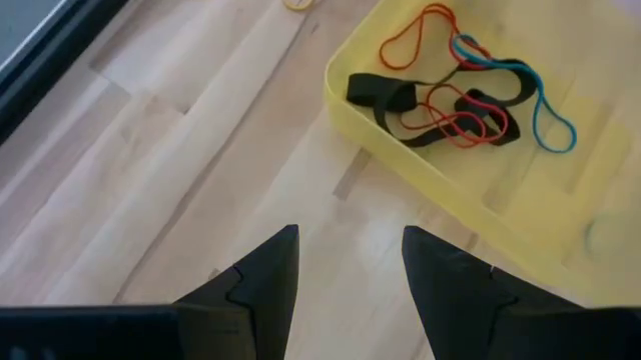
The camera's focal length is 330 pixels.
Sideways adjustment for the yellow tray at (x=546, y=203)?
0.178 meters right
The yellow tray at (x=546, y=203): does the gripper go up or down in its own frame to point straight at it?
down
